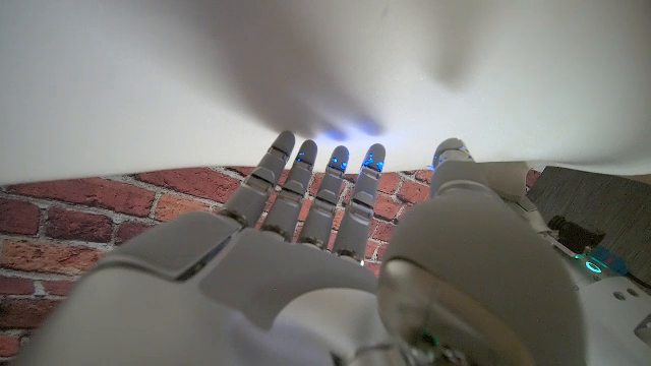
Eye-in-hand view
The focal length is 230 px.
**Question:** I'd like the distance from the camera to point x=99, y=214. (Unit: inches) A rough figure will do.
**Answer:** 16in

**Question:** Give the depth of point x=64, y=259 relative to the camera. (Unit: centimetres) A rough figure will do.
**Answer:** 42cm

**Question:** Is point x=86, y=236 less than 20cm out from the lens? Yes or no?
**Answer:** No

